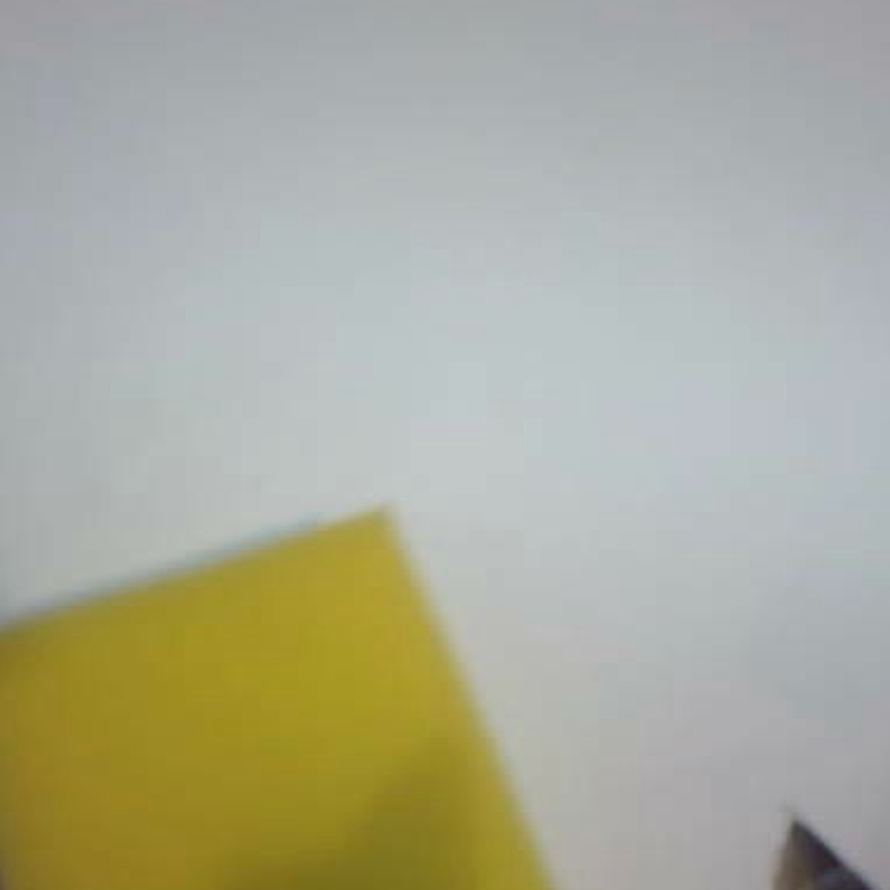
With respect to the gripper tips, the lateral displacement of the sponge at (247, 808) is 2.3 cm to the left.
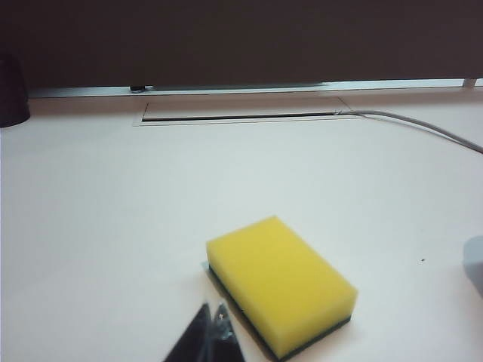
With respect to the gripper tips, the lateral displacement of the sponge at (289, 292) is 3.7 cm to the right.
